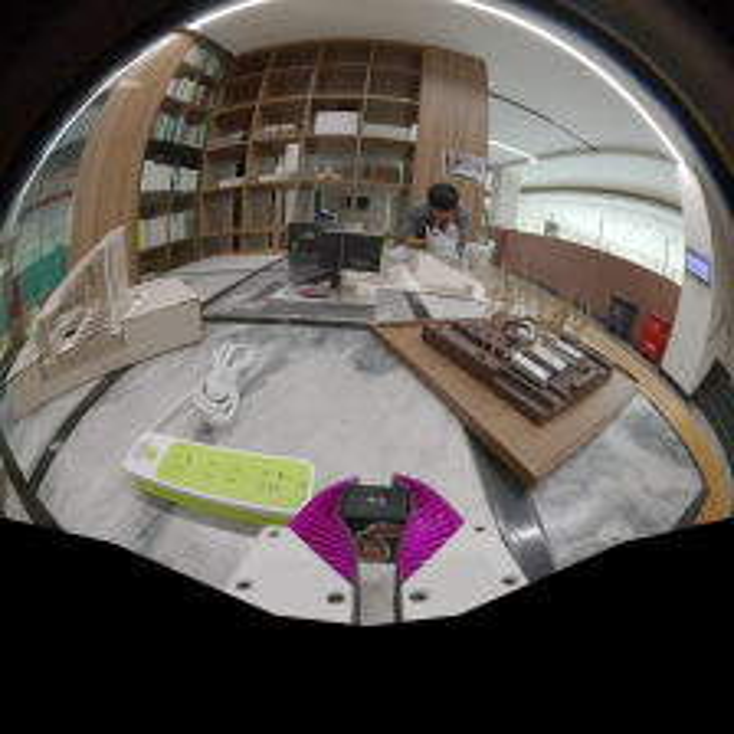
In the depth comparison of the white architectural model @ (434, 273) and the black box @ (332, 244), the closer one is the black box.
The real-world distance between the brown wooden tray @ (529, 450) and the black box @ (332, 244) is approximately 609 mm.
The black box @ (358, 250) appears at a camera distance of 667 mm.
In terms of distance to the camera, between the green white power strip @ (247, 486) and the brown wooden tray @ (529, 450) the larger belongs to the brown wooden tray.
